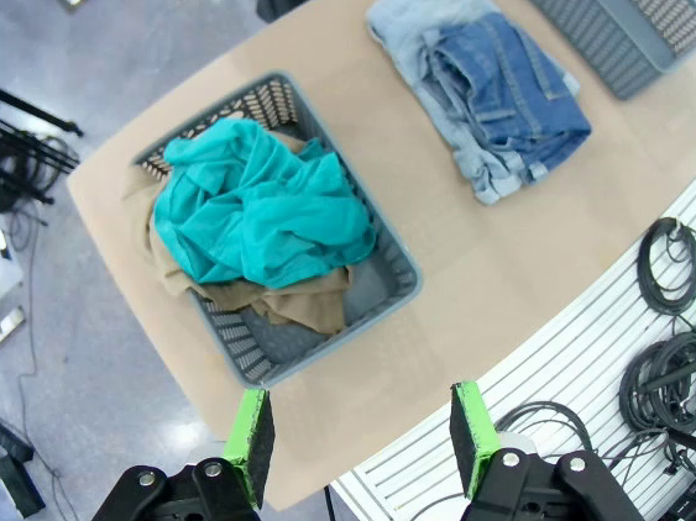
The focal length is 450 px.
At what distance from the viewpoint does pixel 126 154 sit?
609mm

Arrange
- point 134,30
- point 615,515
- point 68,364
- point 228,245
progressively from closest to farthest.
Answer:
1. point 615,515
2. point 228,245
3. point 68,364
4. point 134,30

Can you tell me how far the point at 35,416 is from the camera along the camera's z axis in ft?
4.773

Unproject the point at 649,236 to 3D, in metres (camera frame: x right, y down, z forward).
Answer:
(0.566, -0.044, 0.714)

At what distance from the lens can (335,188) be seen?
462 millimetres

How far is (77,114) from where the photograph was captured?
1.553 metres

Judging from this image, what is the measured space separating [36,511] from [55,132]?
1600mm

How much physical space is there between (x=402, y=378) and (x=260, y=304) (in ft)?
0.681

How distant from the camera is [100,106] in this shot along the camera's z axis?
5.099ft

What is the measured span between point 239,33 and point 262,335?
1.420 m

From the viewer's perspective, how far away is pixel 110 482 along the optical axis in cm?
142.2

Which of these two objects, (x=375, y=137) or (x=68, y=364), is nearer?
(x=375, y=137)

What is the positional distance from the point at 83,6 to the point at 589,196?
217.2cm

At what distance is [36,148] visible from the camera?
1.161 meters

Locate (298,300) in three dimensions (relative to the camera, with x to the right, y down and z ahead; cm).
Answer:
(-5.7, 4.7, 52.2)

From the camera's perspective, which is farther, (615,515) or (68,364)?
(68,364)

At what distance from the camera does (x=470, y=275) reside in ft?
1.918

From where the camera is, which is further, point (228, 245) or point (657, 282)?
point (657, 282)

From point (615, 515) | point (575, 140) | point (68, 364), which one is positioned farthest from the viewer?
point (68, 364)

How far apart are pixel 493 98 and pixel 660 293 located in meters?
0.508

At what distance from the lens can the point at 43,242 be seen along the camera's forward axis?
1.520 meters

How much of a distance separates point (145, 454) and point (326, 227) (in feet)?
4.733

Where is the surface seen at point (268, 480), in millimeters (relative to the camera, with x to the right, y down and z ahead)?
(-108, 304, 563)
